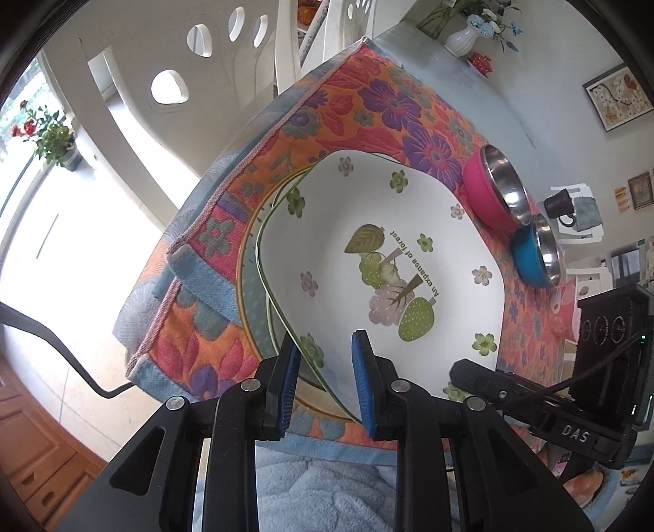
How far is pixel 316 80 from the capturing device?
0.784 ft

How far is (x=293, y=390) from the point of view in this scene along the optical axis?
3.49 inches

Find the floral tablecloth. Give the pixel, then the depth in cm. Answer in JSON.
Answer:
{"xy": [392, 110], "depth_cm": 27.1}

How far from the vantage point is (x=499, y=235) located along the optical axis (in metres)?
0.306

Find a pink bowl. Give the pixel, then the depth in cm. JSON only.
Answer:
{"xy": [496, 186], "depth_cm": 22.0}

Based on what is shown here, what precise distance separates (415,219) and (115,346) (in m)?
0.971

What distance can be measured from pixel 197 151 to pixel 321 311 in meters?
0.238

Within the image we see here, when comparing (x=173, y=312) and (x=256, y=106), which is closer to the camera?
(x=173, y=312)

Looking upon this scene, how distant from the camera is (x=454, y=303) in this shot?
17.7cm

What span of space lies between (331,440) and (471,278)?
0.571ft

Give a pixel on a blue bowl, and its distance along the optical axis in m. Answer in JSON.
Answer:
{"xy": [536, 255], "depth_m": 0.255}

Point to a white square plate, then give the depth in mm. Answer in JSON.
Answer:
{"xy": [379, 262], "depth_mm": 171}

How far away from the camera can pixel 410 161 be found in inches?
10.05

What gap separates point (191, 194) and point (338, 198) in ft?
0.379

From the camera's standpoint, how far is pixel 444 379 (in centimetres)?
14.2

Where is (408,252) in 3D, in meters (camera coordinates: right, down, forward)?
(0.063, -0.015, 0.182)

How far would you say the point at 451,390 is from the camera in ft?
0.442

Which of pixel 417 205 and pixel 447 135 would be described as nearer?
pixel 417 205

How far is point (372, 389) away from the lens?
76 mm

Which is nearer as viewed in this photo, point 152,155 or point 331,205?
point 331,205

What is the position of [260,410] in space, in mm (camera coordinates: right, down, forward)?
(-20, 44, 69)
